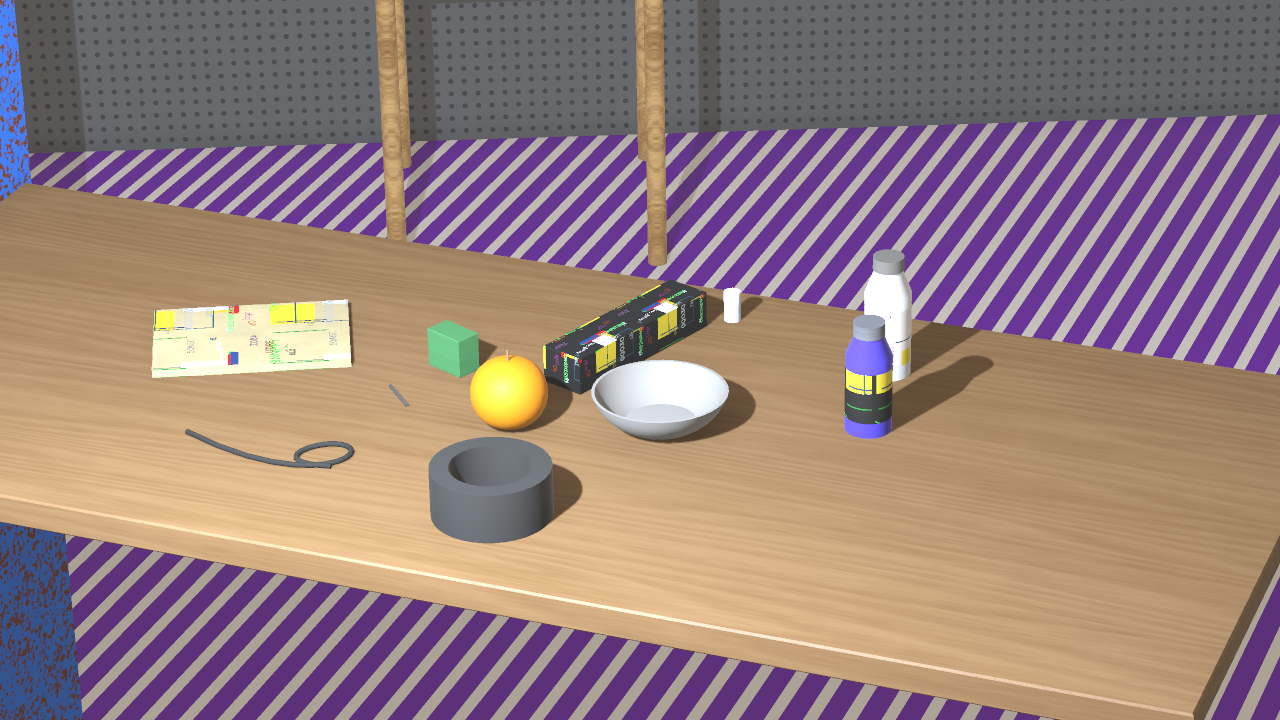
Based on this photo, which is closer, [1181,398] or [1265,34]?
[1181,398]

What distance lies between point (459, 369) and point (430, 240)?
2.066 m

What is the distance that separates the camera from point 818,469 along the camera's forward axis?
3.567 m

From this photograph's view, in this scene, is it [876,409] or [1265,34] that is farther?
[1265,34]

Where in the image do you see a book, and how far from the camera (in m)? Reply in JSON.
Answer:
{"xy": [251, 338], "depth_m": 3.806}

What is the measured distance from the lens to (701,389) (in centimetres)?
367.2

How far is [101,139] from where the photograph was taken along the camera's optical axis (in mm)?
6099

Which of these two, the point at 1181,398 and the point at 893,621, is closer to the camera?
the point at 893,621

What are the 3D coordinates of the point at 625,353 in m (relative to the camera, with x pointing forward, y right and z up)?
(3.743, -0.014, 0.006)

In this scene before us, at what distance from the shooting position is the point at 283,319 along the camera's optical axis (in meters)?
3.843

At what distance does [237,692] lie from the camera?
15.290ft

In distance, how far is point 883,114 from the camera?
613.2cm

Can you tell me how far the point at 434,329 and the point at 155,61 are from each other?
94.48 inches

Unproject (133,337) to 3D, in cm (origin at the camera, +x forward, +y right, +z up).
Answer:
(383.3, -49.9, 2.2)

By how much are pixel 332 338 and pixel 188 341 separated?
5.54 inches

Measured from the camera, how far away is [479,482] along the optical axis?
3.531 meters

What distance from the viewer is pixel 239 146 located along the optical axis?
20.056 feet

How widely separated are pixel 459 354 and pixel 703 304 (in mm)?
256

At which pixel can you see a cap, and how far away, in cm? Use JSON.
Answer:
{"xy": [732, 305], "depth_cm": 383.0}
